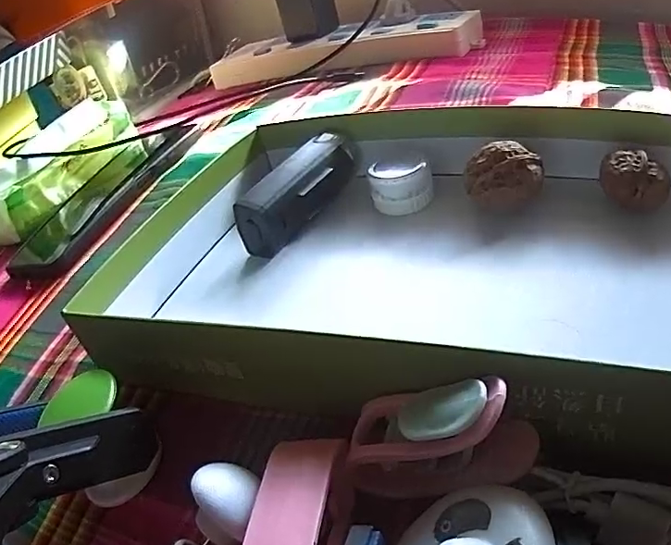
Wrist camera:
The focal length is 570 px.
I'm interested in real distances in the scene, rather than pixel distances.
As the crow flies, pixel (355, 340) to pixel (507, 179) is 10.8 cm.
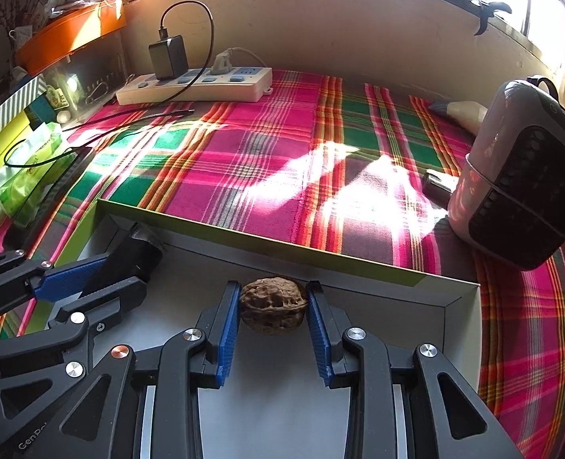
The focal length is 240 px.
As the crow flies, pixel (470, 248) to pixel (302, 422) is 16.9 cm.
